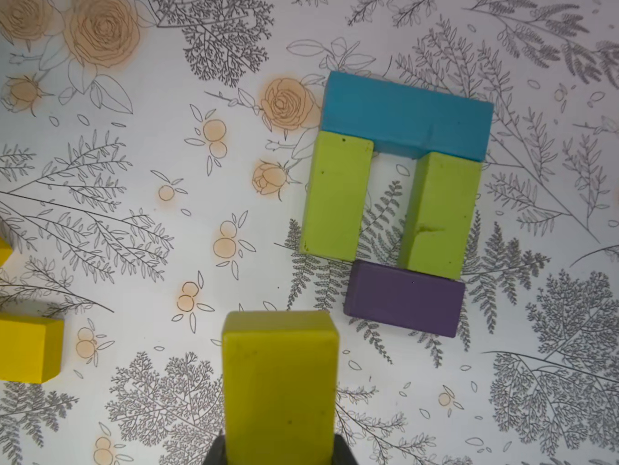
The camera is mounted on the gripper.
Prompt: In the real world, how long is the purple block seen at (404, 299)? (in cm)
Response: roughly 6.3 cm

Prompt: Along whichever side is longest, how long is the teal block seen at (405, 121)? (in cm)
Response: roughly 8.9 cm

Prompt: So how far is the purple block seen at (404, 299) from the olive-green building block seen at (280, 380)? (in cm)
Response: roughly 11.3 cm

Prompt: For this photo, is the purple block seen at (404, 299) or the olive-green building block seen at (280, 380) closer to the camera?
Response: the olive-green building block

